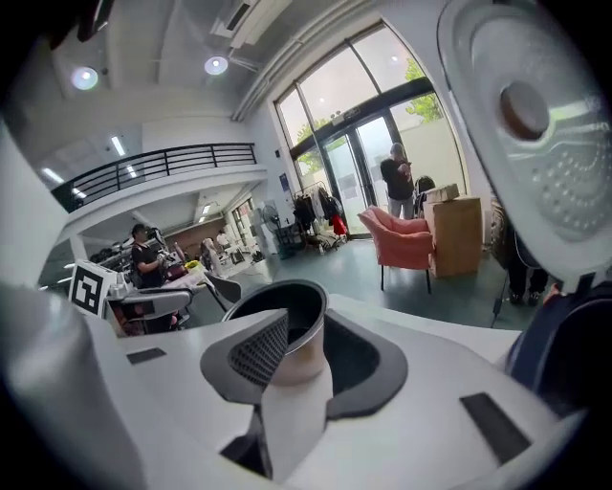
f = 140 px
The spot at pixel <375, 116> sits 2.02 metres from the camera.
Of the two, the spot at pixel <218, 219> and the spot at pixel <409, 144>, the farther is the spot at pixel <218, 219>.
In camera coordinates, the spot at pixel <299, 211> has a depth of 3.36 metres.
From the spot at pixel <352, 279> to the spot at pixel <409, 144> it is 2.46 metres.
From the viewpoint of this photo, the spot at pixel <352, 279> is 1.85 metres away.
